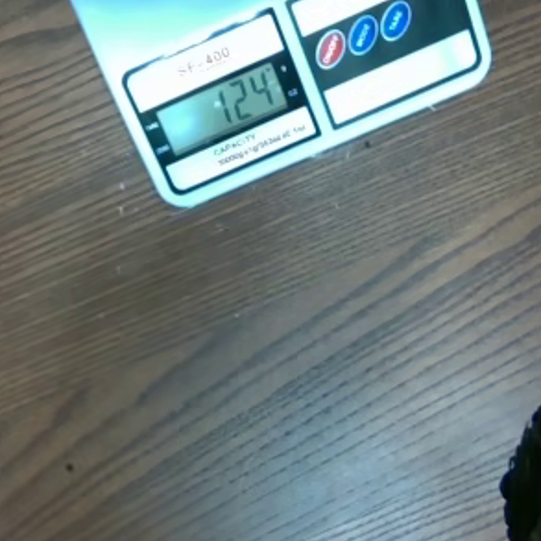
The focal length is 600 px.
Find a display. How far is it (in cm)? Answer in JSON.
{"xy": [240, 100], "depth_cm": 25.2}
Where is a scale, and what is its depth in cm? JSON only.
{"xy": [281, 19], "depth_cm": 24.4}
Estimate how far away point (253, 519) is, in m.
0.306
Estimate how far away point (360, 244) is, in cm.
28.1
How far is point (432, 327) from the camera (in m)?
0.288
